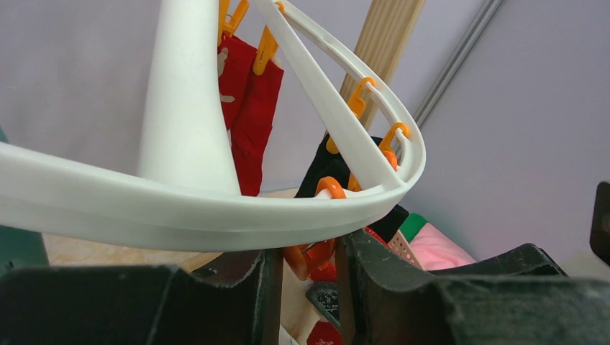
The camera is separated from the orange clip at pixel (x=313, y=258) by 0.122 meters.
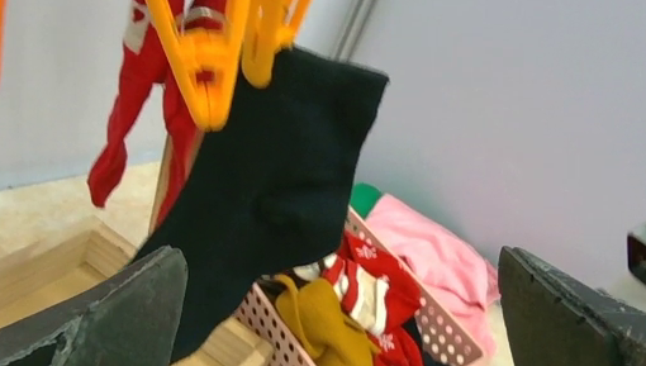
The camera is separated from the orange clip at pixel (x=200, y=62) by 0.168 meters.
